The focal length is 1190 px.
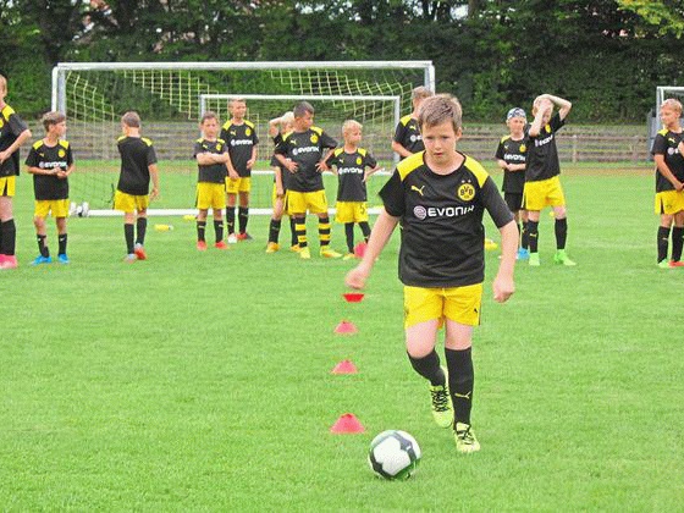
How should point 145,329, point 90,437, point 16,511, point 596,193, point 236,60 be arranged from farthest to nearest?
point 236,60 → point 596,193 → point 145,329 → point 90,437 → point 16,511

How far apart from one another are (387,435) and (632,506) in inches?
44.4

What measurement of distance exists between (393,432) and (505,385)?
1995 millimetres

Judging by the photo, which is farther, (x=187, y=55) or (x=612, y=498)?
(x=187, y=55)

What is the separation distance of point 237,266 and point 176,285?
1556 millimetres

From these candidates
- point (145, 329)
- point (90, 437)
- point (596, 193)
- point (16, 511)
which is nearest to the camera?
point (16, 511)

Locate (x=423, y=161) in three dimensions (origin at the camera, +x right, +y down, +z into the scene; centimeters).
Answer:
(41, -47, 597)

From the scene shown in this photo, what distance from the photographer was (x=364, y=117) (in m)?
26.0

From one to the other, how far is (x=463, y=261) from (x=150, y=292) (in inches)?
235

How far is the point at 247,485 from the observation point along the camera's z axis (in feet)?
17.5

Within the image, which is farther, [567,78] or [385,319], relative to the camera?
[567,78]

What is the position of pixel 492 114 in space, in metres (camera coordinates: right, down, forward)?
(5.31, -5.01, 42.02)

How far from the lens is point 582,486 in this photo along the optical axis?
5.31 metres

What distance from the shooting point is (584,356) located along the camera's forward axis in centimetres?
825

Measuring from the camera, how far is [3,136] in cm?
1286

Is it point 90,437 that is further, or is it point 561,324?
point 561,324

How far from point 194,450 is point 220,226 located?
973 centimetres

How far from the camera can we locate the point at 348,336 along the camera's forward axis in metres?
8.99

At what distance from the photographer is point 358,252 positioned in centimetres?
1426

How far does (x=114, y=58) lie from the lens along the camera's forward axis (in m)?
42.7

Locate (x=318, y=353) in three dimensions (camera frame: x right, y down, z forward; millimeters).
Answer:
(-167, 680, 8351)

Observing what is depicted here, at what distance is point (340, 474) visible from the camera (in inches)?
217

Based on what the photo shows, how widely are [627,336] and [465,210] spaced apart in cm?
353
